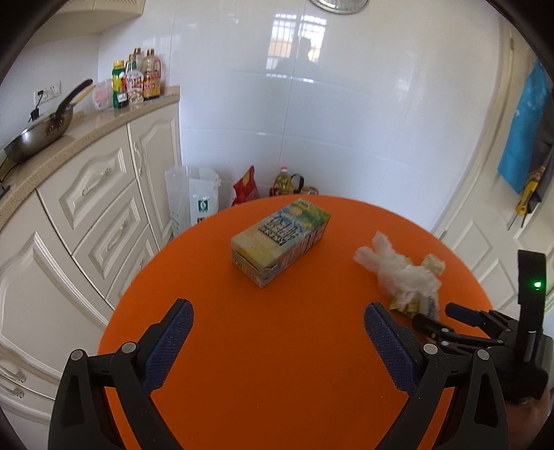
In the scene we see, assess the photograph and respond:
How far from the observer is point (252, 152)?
3.546 ft

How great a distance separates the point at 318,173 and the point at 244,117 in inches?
19.97

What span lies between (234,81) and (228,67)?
8.5cm

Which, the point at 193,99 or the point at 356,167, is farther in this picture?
the point at 356,167

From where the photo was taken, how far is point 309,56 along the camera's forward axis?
0.76 m

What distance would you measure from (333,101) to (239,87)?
1.536 ft

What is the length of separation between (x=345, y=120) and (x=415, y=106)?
0.47 metres

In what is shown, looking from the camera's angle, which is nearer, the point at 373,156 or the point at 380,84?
the point at 380,84

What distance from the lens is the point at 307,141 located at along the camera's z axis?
105.0 cm

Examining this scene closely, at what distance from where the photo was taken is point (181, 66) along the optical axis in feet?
2.43

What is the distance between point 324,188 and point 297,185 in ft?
0.55

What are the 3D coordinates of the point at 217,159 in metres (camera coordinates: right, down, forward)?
(-0.310, -0.399, 1.089)

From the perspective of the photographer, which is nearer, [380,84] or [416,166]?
[380,84]

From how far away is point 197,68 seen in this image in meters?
0.76

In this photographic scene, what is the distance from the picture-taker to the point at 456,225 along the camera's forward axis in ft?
3.28

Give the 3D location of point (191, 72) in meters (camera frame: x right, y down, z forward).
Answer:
(-0.403, -0.774, 0.769)

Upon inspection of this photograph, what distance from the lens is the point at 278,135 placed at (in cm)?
102.4

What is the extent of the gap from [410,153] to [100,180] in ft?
5.14

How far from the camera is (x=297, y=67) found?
79.8 cm

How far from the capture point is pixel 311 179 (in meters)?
1.20

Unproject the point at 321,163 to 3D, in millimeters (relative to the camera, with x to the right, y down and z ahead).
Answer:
(255, -389, 1136)
